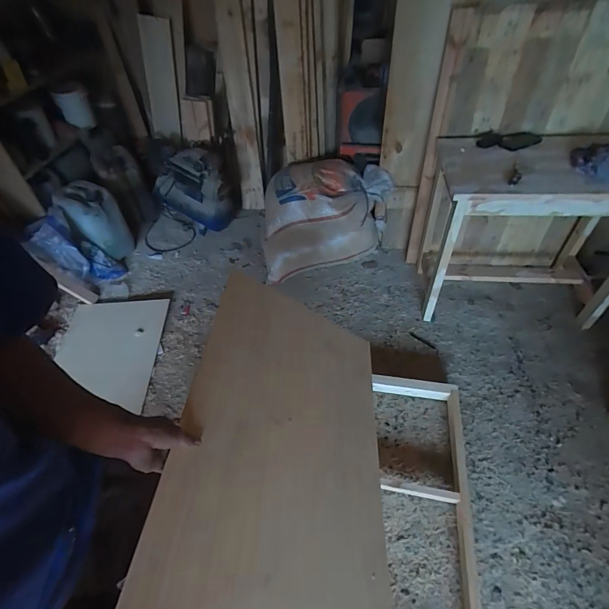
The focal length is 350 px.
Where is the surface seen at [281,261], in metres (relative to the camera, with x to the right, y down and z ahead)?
(-0.124, -0.233, 1.901)

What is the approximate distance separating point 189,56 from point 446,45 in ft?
4.621

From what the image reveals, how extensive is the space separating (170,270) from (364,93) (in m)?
1.407

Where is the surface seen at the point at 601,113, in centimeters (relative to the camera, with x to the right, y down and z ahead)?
(120.8, -77.7, 141.5)

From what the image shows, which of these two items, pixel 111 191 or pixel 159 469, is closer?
pixel 159 469

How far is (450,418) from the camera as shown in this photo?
1.381 m

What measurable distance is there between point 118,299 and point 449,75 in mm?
1898

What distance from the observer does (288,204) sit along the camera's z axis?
5.835 feet

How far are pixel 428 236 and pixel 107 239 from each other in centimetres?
180.4

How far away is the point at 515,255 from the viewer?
190.3cm

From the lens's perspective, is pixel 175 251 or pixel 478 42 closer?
pixel 478 42

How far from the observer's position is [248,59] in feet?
6.343

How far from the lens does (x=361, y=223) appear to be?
6.264 ft

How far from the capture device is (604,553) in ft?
3.508

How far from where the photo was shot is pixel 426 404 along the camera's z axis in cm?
143.5

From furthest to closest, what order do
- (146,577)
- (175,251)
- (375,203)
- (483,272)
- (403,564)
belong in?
(175,251), (375,203), (483,272), (403,564), (146,577)

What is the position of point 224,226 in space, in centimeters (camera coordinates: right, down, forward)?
(-51.5, -50.3, 225.1)

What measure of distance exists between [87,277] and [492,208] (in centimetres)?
204.4

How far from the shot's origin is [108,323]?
5.914ft

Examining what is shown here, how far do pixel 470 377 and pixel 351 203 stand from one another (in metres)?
0.984

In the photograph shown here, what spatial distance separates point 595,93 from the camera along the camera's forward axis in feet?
4.502

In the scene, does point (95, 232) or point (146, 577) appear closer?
point (146, 577)

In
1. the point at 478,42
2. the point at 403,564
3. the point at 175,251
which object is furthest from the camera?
the point at 175,251
